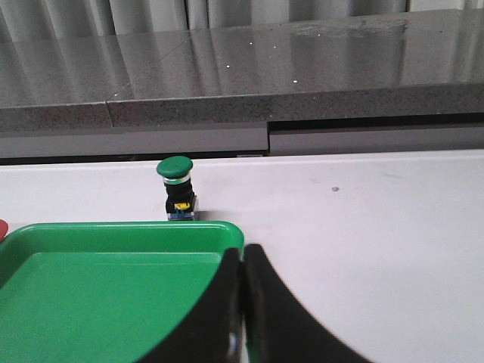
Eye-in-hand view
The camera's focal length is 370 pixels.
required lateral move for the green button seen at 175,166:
left
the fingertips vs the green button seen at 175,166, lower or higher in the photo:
lower
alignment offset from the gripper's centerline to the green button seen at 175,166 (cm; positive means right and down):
(-7.1, 5.9)
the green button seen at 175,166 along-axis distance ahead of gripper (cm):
26.6
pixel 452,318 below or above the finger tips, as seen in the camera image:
below
